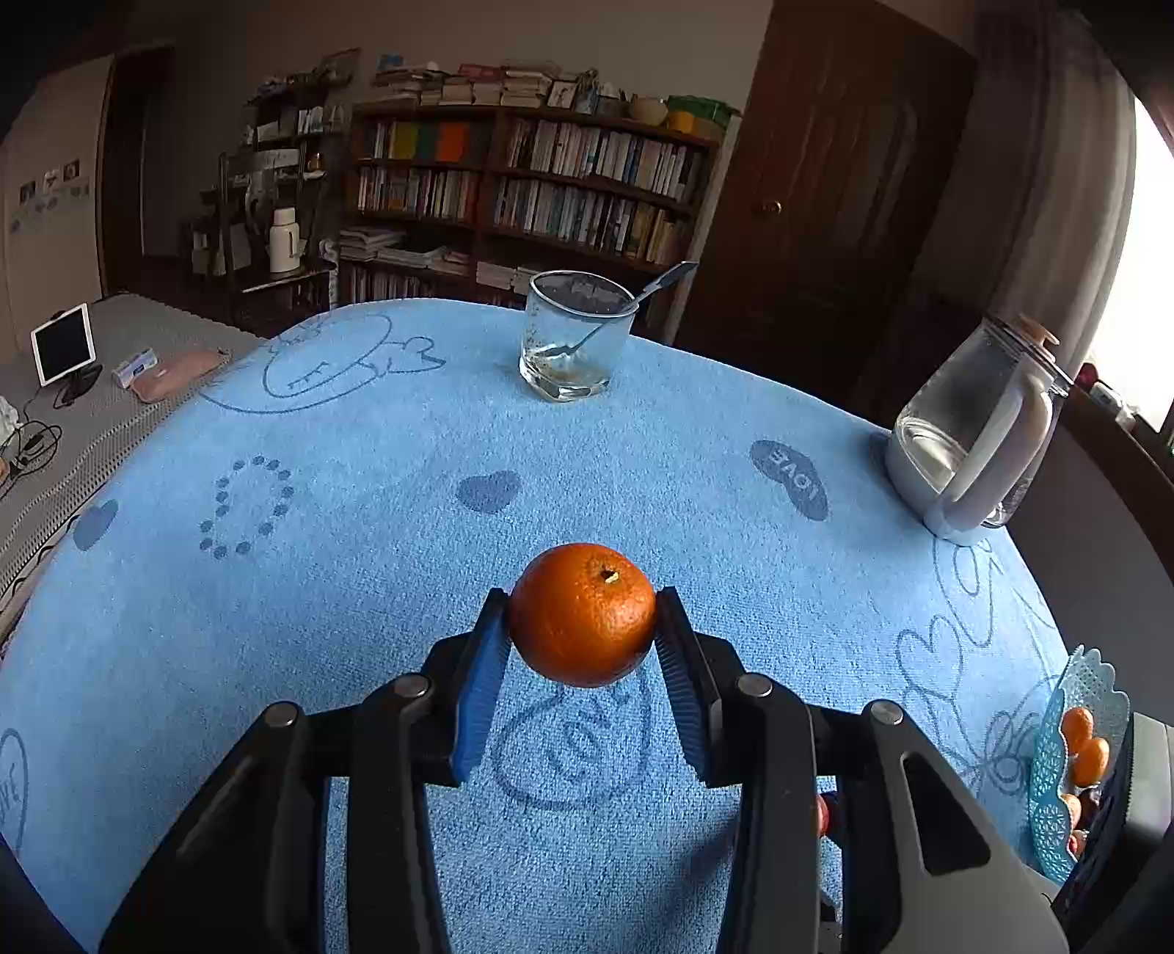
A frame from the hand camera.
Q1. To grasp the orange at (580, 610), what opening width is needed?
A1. Somewhere near 0.037 metres.

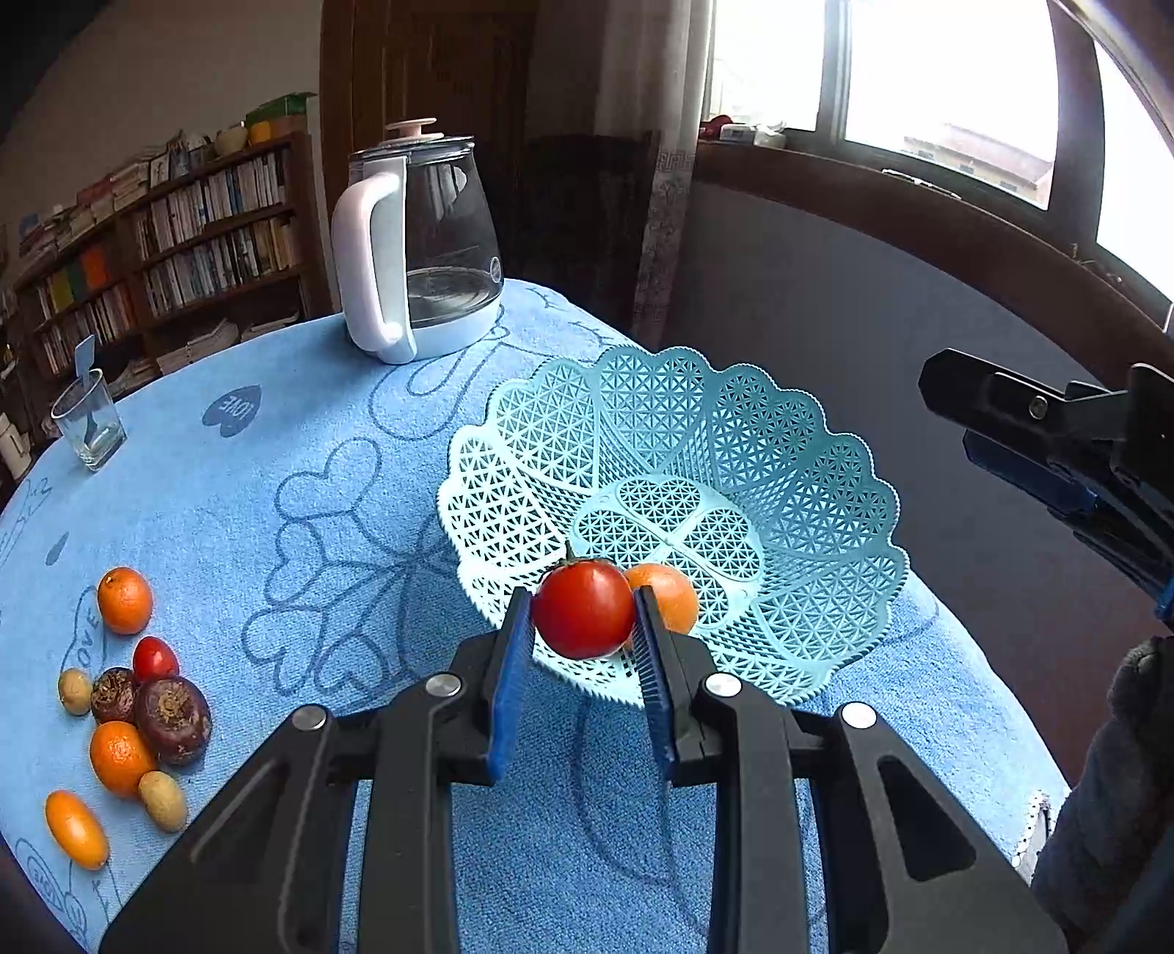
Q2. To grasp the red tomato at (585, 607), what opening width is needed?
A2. Somewhere near 0.026 metres.

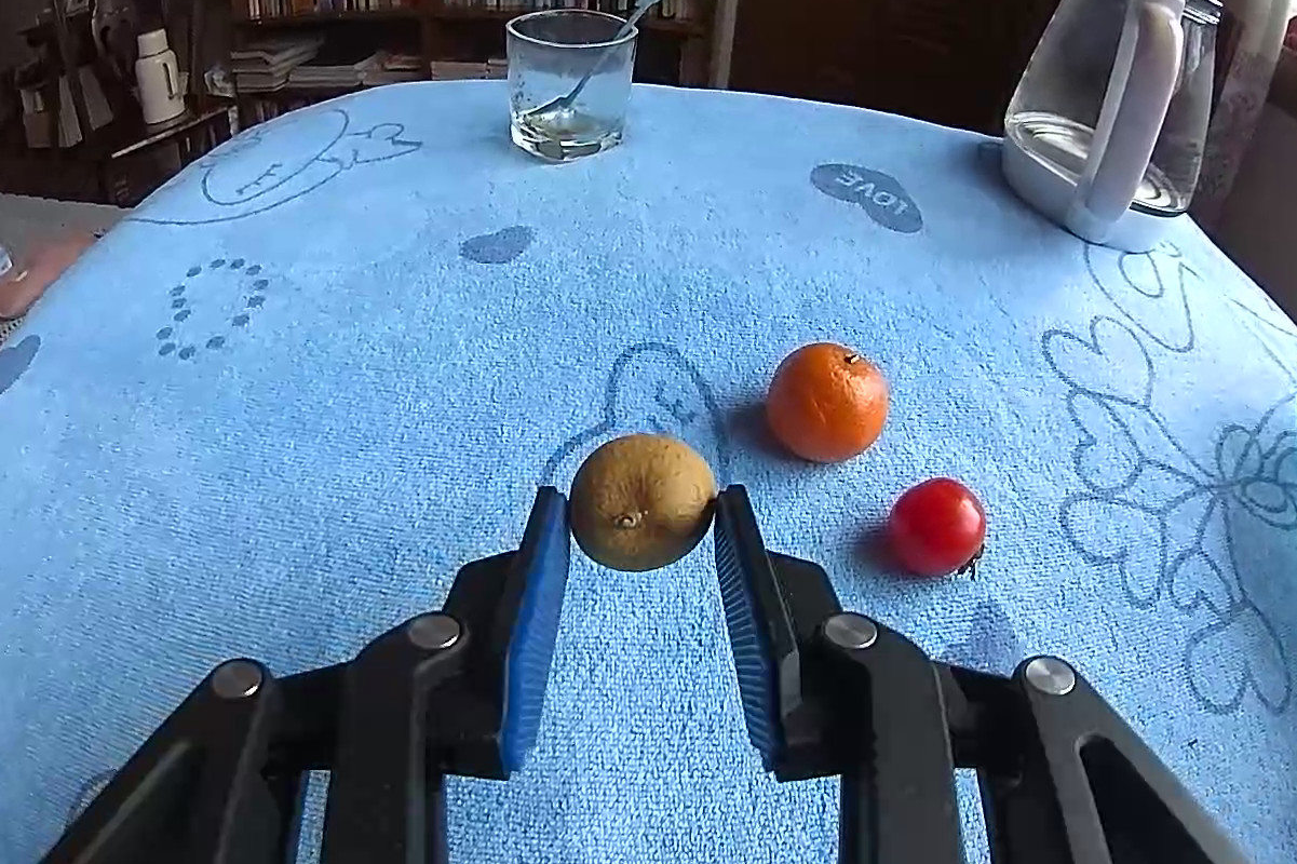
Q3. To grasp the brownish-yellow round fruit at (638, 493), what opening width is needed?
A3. Somewhere near 0.026 metres.

